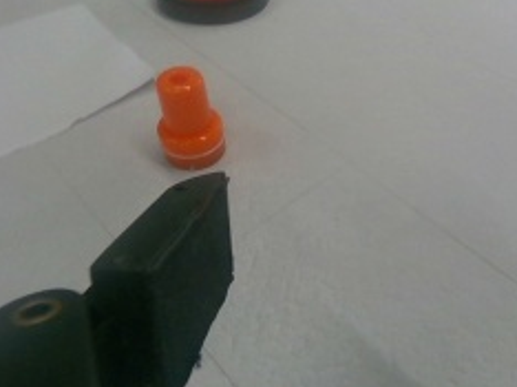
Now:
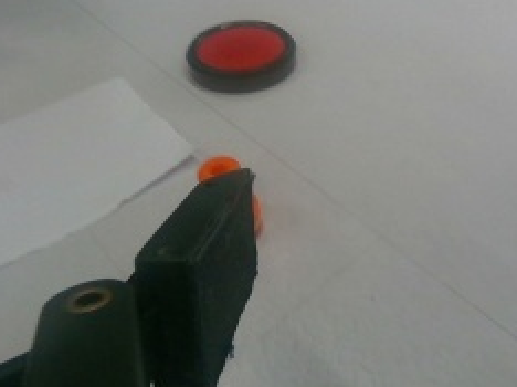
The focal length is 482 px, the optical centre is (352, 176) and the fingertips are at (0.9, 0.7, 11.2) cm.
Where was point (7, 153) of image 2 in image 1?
out of view
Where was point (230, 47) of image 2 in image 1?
out of view
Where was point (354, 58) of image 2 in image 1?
out of view
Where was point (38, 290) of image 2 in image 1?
out of view
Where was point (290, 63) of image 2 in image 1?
out of view
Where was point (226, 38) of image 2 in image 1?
out of view
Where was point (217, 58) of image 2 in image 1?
out of view
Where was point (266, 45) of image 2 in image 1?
out of view
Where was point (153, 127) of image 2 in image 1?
[114, 52]
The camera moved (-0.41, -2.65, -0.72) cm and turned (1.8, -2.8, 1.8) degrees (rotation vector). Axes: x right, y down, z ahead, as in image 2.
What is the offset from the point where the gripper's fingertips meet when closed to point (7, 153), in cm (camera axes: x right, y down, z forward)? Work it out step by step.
In image 1: out of view, so can't triangulate
Depth ≈ 25.4 cm
Right of the camera ≈ -18.4 cm
Down from the camera ≈ -1.2 cm
Offset = (right, down, depth) - fingertips = (-18.4, -1.2, 25.4) - (0.9, 0.7, 11.2) = (-19.3, -1.9, 14.2) cm
Between the fingers? no
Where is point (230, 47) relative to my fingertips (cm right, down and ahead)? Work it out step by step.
In image 1: out of view, so can't triangulate
Depth ≈ 30.9 cm
Right of the camera = (x - centre x) × depth / focal length = (230 - 352) × 30.9 / 482 = -7.8 cm
Down from the camera = (y - centre y) × depth / focal length = (47 - 176) × 30.9 / 482 = -8.3 cm
Offset = (right, down, depth) - fingertips = (-7.8, -8.3, 30.9) - (0.9, 0.7, 11.2) = (-8.7, -9.0, 19.7) cm
Between the fingers? no
